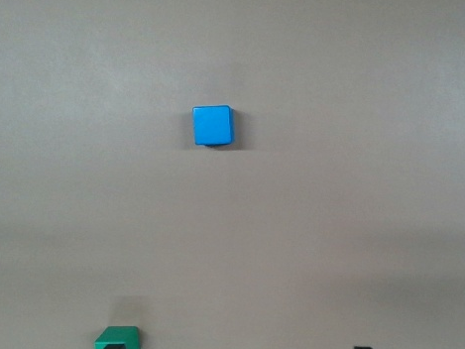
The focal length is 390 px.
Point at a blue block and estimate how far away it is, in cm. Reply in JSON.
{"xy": [212, 120], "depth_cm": 50.8}
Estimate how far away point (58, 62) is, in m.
0.54
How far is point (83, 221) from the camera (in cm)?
58.7
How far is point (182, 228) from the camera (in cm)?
58.7
